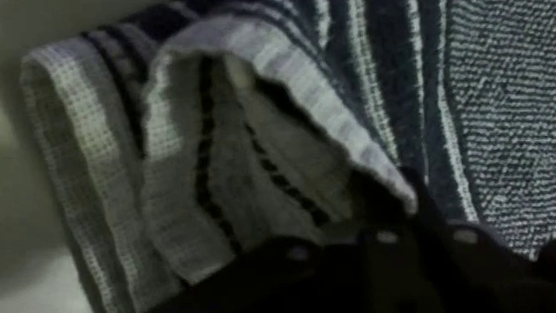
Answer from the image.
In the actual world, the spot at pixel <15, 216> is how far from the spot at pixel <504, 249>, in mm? 117
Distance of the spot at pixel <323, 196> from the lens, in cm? 15.7
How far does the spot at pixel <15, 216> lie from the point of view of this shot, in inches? 6.4
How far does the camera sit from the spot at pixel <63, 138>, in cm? 15.8
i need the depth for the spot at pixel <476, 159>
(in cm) 22.6
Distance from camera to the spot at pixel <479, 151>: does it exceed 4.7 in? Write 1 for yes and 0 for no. 1
